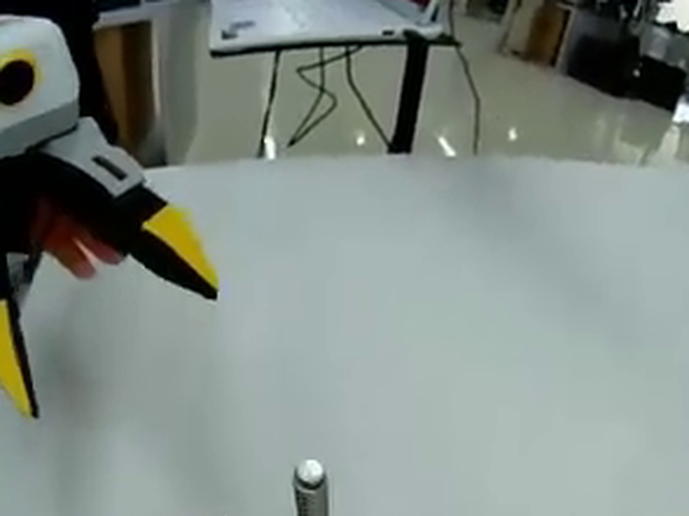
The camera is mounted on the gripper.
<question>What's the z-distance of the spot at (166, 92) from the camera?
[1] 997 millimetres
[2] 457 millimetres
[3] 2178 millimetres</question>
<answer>3</answer>
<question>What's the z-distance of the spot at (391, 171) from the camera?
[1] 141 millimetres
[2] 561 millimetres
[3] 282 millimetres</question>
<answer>2</answer>
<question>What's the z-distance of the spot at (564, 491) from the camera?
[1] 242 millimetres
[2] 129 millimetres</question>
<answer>1</answer>
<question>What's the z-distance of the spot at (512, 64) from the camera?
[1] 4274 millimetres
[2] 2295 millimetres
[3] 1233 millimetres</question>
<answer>1</answer>
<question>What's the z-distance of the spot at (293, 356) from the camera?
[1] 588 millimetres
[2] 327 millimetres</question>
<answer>2</answer>
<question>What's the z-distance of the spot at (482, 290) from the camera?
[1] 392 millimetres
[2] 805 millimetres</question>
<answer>1</answer>
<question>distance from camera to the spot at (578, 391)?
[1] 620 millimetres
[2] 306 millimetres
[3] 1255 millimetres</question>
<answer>2</answer>
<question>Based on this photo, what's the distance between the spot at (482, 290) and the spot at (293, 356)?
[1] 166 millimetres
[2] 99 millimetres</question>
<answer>1</answer>
